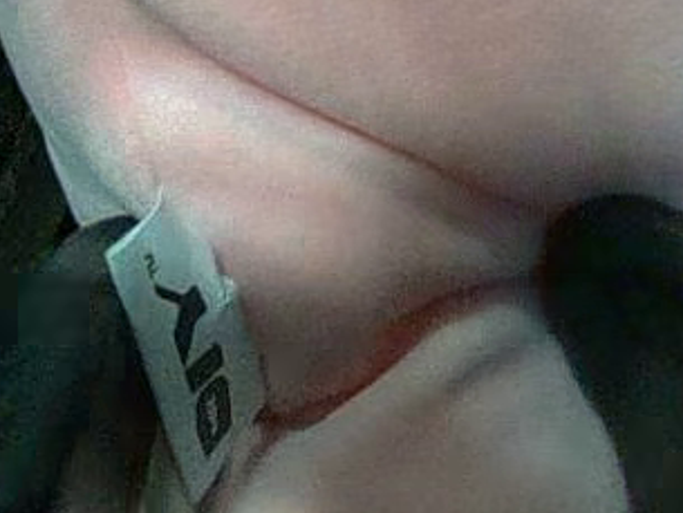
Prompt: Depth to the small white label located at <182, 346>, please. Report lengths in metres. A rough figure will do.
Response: 0.09

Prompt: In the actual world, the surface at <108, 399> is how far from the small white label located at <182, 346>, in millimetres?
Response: 14

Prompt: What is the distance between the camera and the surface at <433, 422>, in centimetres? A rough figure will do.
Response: 10

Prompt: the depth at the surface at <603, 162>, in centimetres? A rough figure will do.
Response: 9

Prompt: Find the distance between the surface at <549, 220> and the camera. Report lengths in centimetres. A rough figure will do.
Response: 10

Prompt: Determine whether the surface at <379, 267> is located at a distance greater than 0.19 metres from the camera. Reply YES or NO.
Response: NO

